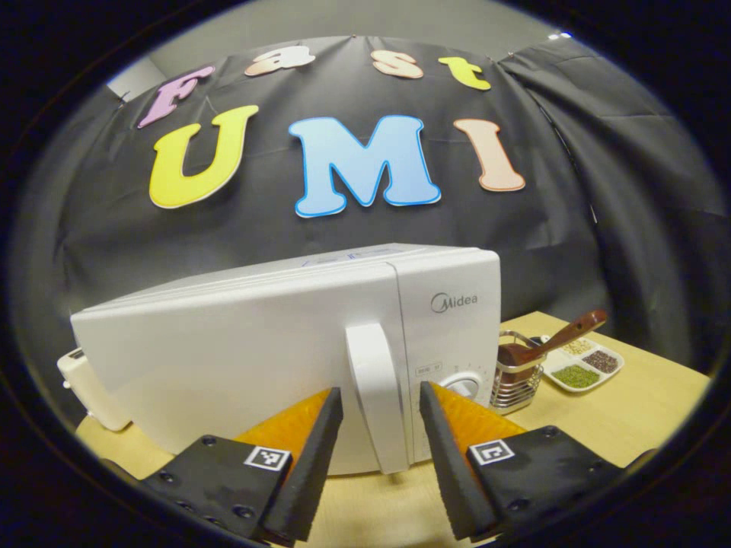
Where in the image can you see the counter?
[617, 418]

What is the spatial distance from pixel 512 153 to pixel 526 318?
61.2cm

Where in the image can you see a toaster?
(88, 388)

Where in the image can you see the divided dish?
(583, 367)

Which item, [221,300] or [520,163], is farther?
[520,163]

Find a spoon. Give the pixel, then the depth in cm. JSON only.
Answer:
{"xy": [564, 336], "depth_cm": 19.3}

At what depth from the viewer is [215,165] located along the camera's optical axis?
1.541ft

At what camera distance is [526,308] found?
60.4 centimetres

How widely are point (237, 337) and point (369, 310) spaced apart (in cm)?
8.6

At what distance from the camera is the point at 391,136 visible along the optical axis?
566mm

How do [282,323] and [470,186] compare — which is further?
[470,186]

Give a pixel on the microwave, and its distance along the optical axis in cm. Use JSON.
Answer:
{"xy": [252, 350], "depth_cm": 13.6}

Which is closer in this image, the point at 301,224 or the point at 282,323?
the point at 282,323

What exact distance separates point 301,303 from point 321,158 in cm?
53.6

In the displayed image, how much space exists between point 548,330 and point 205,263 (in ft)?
2.79

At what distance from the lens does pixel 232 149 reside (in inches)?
18.75

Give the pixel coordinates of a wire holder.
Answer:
(517, 377)

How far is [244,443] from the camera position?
66mm

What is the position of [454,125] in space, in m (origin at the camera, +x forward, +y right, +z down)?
(0.596, 0.273, -0.533)

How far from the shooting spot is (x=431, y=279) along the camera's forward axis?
146mm

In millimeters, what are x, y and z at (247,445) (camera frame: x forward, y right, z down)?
(64, -48, 76)

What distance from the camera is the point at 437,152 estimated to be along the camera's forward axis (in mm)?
589

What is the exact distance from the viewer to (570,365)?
29.2cm
